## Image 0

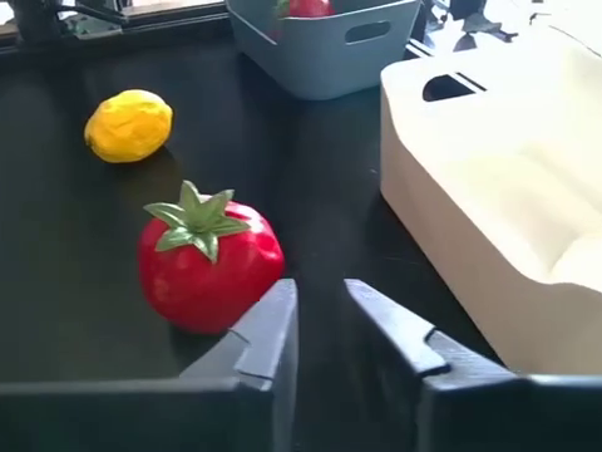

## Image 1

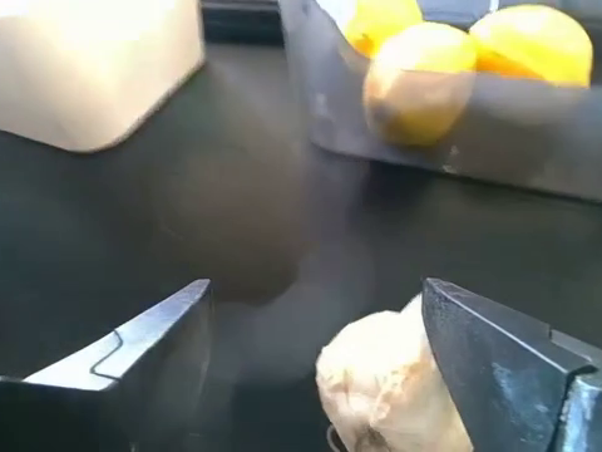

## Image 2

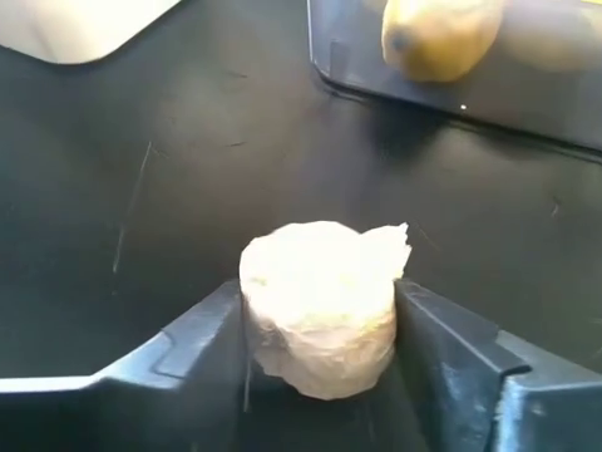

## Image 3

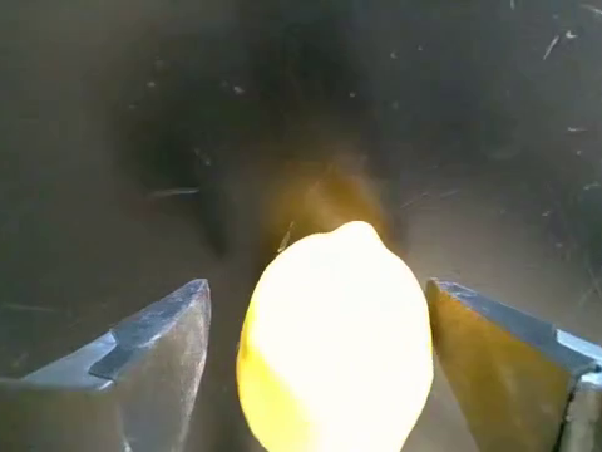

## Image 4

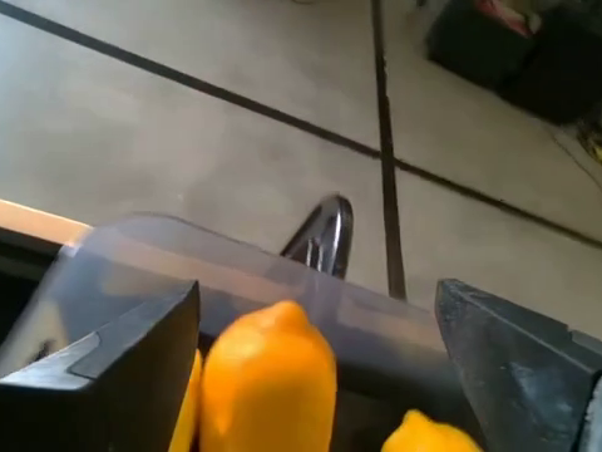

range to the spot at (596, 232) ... 241.0 cm
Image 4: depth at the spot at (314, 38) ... 232.8 cm
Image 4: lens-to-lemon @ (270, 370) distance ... 12.6 cm
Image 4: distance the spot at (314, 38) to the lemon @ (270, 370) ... 246.7 cm
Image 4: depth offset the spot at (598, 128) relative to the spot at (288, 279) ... 288.5 cm
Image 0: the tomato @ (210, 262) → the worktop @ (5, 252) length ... 17.0 cm
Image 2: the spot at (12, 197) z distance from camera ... 15.5 cm
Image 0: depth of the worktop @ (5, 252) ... 25.4 cm
